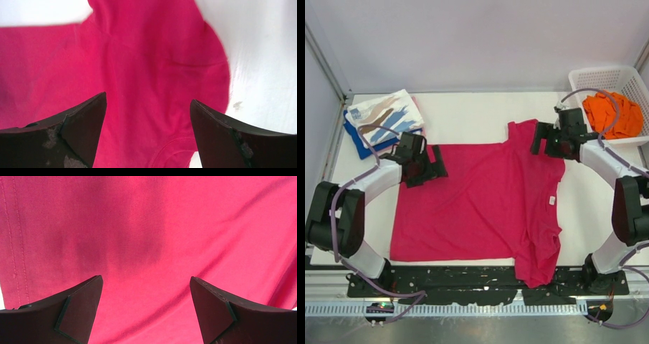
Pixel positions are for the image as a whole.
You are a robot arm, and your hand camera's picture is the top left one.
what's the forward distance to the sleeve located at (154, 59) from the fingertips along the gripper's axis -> 8.4 cm ahead.
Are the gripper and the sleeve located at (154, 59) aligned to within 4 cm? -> yes
